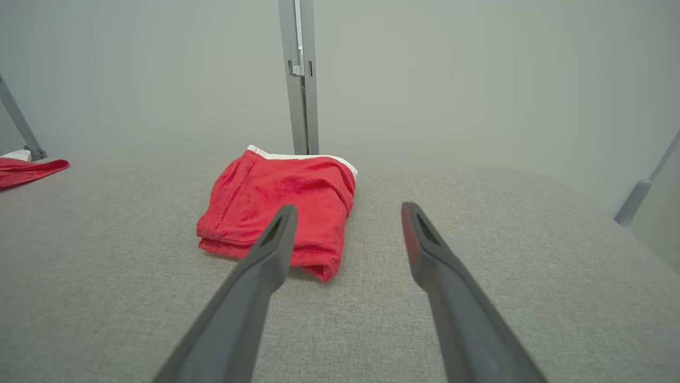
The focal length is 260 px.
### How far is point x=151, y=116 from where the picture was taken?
roughly 79.3 centimetres

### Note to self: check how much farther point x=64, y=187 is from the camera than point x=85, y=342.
roughly 18.7 centimetres

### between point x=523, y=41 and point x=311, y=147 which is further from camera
point x=311, y=147

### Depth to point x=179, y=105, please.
roughly 76.4 centimetres

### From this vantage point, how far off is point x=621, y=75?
roughly 58.9 centimetres

